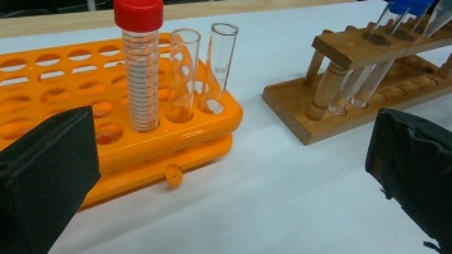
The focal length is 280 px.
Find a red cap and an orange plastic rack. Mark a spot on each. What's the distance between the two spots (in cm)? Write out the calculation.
Red cap: at (137, 1), depth ≈ 11.4 cm
Orange plastic rack: at (3, 90), depth ≈ 17.5 cm
Difference across the image ≈ 10.7 cm
Depth difference = 17.5 - 11.4 = 6.1 cm
Total distance = √(difference across the image² + depth difference²) = √(10.7² + 6.1²) = 12.3 cm
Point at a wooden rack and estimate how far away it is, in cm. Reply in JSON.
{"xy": [418, 81], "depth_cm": 30.5}
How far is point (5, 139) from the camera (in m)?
0.149
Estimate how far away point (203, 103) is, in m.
0.180
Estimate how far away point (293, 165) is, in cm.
21.7
